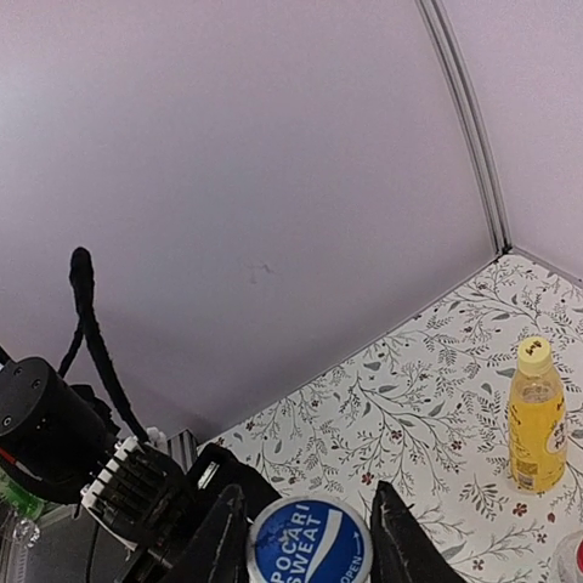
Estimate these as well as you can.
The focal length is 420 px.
Left/right direction to push the yellow bottle to the blue-white cap seen at (311, 547): left.
toward the yellow bottle, the camera-relative depth direction for the blue-white cap seen at (311, 547): farther
